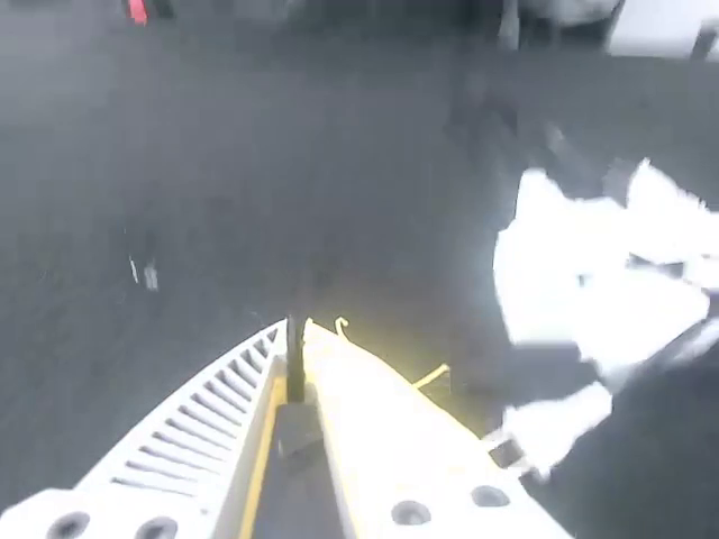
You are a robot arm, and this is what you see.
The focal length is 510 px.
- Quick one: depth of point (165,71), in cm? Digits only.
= 39.5
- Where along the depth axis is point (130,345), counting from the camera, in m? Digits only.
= 0.231
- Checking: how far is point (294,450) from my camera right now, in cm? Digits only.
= 19.7
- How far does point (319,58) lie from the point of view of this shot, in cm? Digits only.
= 39.8
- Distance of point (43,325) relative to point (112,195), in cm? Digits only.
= 9.0
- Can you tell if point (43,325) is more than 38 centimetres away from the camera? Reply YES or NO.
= NO
